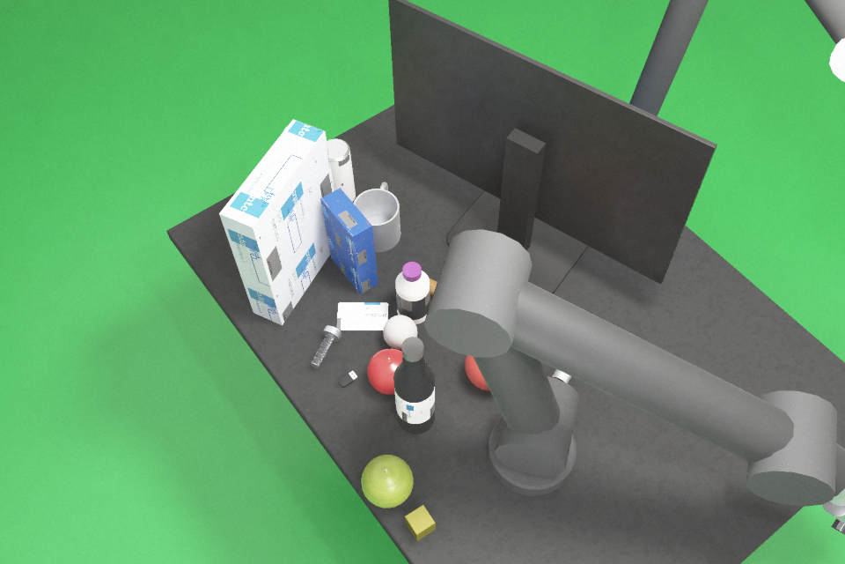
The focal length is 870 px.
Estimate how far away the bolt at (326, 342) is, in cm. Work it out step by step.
Physical size ~ 7.2 cm
Edges: (315, 366), (334, 327)
Size in pixels = sqrt((334 - 315)**2 + (366 - 327)**2) = 43 px
Depth = focal length * physical size / size in pixels = 870 * 7.2 / 43 = 145.7 cm
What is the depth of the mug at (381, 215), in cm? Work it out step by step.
Physical size ~ 10.6 cm
Edges: (370, 190), (394, 244)
Size in pixels = sqrt((394 - 370)**2 + (244 - 190)**2) = 59 px
Depth = focal length * physical size / size in pixels = 870 * 10.6 / 59 = 156.3 cm
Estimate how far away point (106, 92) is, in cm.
275.4
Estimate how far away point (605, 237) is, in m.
1.389
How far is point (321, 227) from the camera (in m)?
1.463
